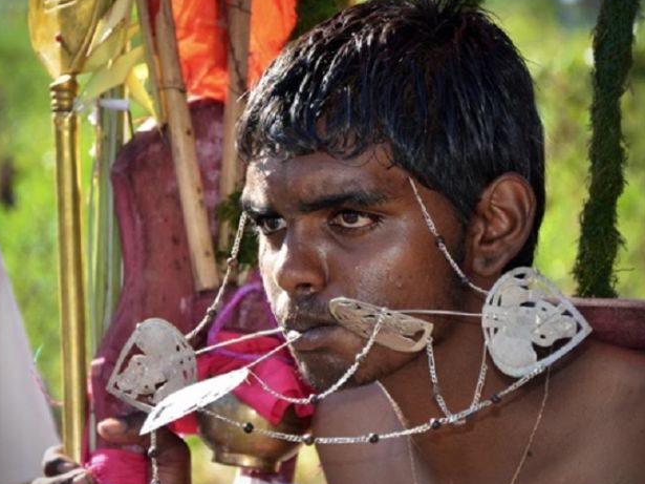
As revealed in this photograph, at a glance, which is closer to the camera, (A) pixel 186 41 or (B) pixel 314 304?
(B) pixel 314 304

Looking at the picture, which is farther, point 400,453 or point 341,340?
point 400,453

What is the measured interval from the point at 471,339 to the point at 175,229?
0.68m

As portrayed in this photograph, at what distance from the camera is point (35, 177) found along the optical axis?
25.3 feet

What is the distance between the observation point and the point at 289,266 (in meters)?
2.20

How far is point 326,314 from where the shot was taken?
2.19 meters

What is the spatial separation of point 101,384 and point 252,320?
1.04ft

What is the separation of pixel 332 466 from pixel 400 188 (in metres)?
0.72

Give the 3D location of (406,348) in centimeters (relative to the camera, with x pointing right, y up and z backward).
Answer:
(14, -17, -222)

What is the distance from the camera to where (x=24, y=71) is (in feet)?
31.9

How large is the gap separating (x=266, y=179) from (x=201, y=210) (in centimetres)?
43

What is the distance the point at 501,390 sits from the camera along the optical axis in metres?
2.35

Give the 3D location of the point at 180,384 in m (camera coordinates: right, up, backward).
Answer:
(-0.25, -0.25, -2.43)

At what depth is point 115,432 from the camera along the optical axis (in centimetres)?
248

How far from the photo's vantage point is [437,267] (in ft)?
7.31

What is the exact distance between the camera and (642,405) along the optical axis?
2253 mm

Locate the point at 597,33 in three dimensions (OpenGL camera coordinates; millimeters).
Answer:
(519, 394, -2583)

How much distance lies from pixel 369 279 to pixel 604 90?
2.28ft

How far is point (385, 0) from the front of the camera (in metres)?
2.42

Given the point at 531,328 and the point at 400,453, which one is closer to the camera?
the point at 531,328

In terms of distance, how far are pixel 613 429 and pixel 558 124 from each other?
4.72 meters
